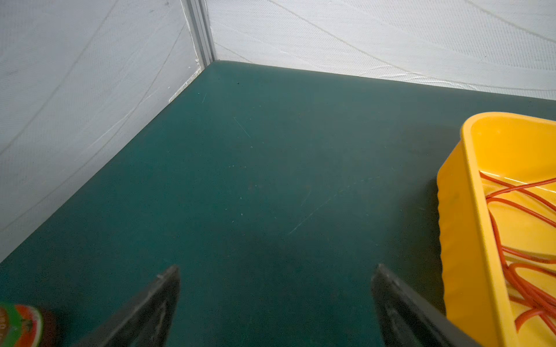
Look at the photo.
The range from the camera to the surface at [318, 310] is 0.148 m.
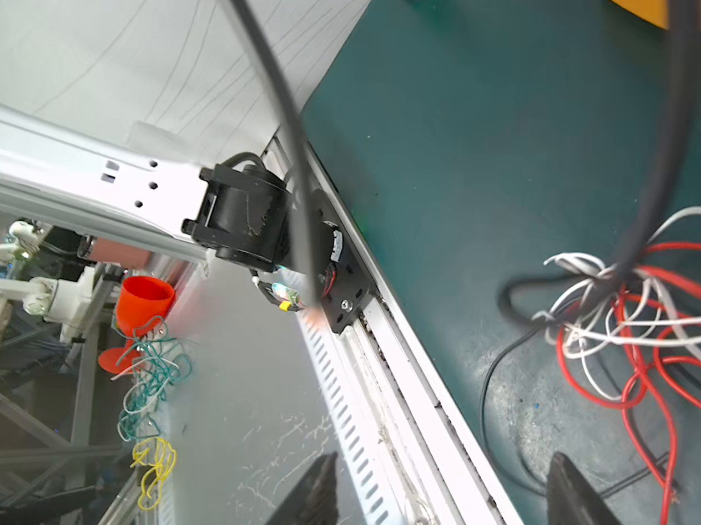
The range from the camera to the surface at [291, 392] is 0.468 m.
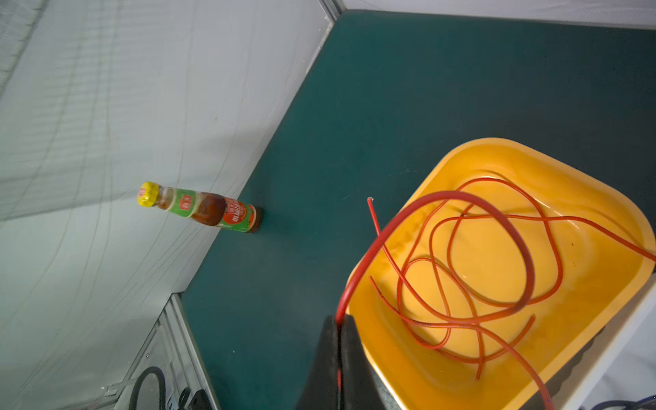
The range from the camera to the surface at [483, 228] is 0.265 m.
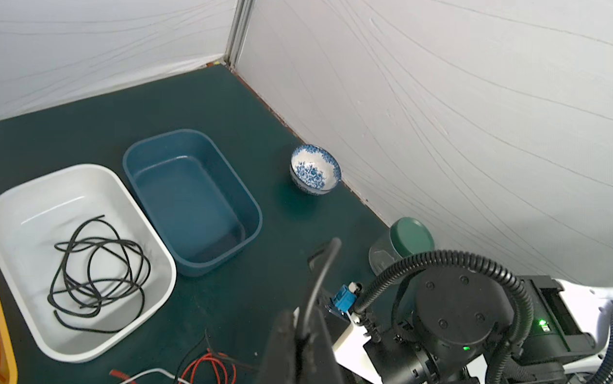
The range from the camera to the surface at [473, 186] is 0.667 m.
